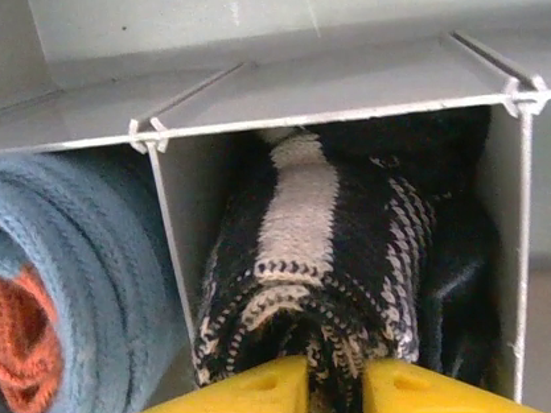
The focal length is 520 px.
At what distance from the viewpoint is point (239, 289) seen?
8.3 centimetres

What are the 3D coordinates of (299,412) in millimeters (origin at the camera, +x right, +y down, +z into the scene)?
(3, 29, 73)

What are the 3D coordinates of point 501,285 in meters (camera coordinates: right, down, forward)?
(0.045, 0.016, 0.100)

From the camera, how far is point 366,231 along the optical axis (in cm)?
9.1

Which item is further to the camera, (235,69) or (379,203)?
(235,69)

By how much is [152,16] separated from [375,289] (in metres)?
0.12

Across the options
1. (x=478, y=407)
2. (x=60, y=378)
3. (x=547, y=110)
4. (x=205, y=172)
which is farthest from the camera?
(x=547, y=110)

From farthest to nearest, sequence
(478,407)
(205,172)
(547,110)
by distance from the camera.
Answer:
(547,110) > (205,172) > (478,407)

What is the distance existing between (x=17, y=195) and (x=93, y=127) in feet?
0.07

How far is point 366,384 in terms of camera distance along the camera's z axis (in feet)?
0.27

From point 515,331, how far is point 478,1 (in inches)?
3.83

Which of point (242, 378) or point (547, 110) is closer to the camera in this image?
point (242, 378)

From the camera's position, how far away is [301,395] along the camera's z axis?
78mm

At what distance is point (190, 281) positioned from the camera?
0.336 ft

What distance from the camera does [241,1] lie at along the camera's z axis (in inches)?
6.07

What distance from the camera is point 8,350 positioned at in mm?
89

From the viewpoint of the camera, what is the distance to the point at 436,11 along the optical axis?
14.6 centimetres

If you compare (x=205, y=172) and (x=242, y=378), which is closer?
(x=242, y=378)

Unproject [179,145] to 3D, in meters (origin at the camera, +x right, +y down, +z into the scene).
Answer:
(-0.017, -0.011, 0.098)

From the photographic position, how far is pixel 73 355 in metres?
0.09

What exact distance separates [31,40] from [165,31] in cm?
4.1

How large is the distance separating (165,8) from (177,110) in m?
0.07

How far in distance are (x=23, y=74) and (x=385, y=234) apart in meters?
0.13
